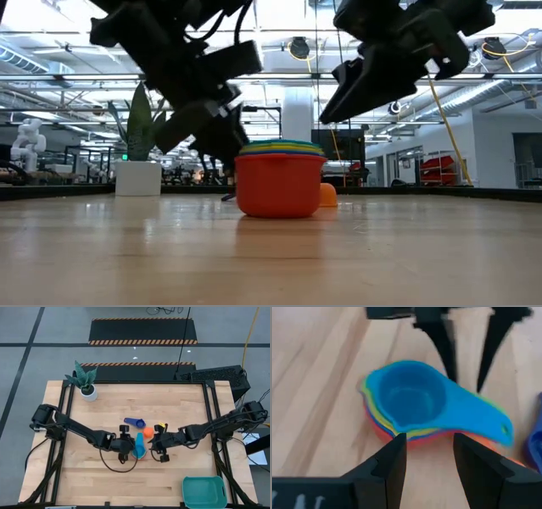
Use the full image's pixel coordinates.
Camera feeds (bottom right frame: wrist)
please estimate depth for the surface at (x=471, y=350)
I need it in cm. 27.6 centimetres.
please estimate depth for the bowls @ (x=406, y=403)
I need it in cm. 17.6 centimetres.
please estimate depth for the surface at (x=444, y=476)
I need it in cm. 19.1 centimetres.
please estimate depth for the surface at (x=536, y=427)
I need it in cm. 20.5 centimetres.
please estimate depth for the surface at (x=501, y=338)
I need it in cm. 14.4 centimetres.
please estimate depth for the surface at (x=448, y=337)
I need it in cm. 16.0 centimetres.
